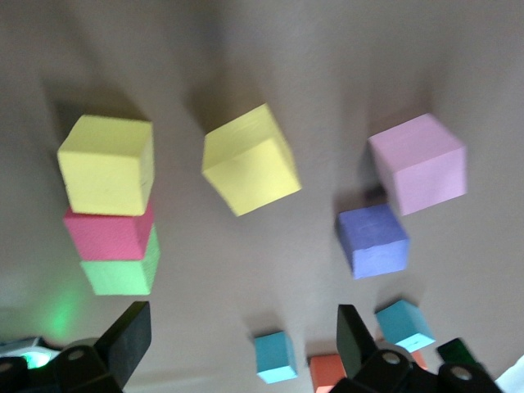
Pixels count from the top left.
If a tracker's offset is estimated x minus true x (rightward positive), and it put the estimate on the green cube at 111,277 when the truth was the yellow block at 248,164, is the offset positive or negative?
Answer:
Negative
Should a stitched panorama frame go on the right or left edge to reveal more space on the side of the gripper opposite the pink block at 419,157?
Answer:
Left
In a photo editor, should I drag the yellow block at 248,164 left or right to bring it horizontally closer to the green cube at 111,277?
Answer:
Left
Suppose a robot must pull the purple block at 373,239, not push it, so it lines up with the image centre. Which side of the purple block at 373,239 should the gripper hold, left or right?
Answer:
Left
